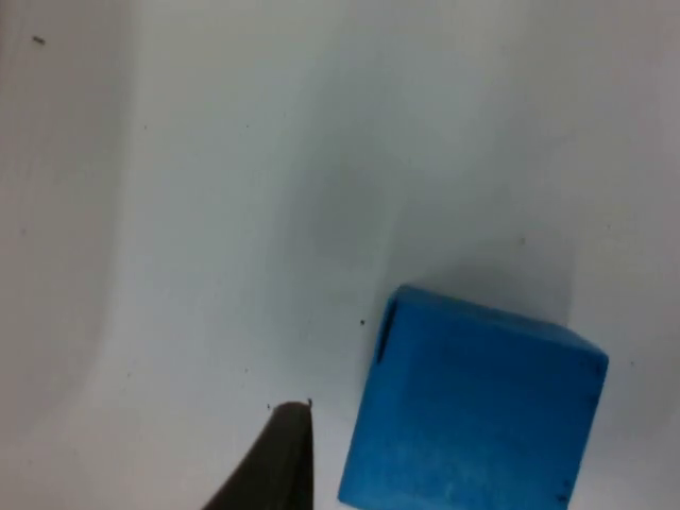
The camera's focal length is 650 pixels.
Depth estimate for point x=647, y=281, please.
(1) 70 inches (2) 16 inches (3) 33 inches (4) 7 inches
(4)

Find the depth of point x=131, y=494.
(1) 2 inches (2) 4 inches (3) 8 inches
(3)

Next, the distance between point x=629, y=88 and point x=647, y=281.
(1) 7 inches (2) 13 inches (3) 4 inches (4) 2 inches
(4)

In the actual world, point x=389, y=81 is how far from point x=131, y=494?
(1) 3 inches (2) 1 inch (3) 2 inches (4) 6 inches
(4)

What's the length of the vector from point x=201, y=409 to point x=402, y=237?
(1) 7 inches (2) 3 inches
(2)

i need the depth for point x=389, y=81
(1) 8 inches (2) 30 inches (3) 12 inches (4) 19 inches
(1)

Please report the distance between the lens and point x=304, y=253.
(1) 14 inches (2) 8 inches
(2)

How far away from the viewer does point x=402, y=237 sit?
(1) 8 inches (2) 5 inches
(1)

